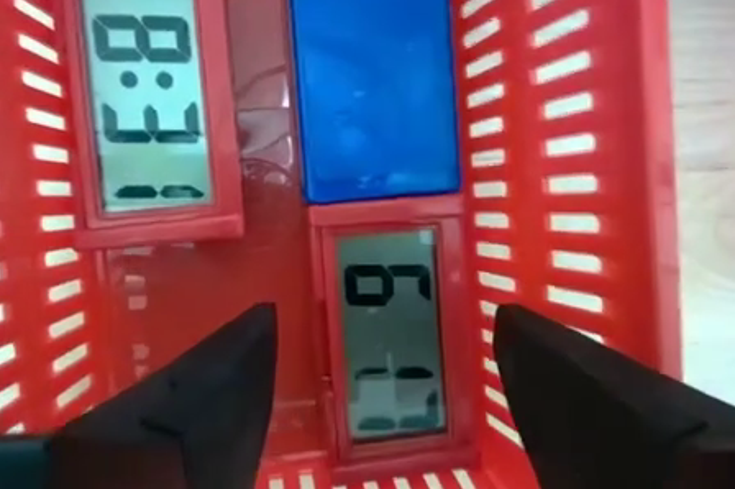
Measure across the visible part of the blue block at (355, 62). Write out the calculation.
Real size ≈ 3.3 cm
Opposite edges: (297, 66), (451, 57)
Size in pixels = √((451 − 297)² + (66 − 57)²) = 154 px
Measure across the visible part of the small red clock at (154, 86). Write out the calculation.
Real size ≈ 3.4 cm
Opposite edges: (70, 94), (231, 80)
Size in pixels = √((231 − 70)² + (94 − 80)²) = 162 px
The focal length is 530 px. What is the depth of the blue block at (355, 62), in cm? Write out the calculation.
Depth = focal length × real size / size in pixels = 530 × 3.3 / 154 = 11.4 cm
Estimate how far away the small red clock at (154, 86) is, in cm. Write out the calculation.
Depth = focal length × real size / size in pixels = 530 × 3.4 / 162 = 11.1 cm
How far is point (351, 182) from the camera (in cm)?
11.2
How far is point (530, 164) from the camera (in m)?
0.103
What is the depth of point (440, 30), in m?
0.113
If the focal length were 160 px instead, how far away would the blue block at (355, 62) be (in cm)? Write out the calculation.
Depth = focal length × real size / size in pixels = 160 × 3.3 / 154 = 3.4 cm
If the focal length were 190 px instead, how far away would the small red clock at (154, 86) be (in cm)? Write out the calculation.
Depth = focal length × real size / size in pixels = 190 × 3.4 / 162 = 4.0 cm
